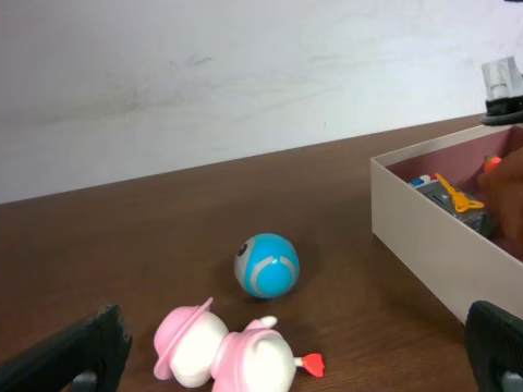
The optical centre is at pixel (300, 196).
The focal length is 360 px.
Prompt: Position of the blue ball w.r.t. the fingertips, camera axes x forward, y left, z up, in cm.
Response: [20.7, 2.6, -2.9]

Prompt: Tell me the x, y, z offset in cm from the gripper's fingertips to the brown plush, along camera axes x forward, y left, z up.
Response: [22.0, -20.1, 3.4]

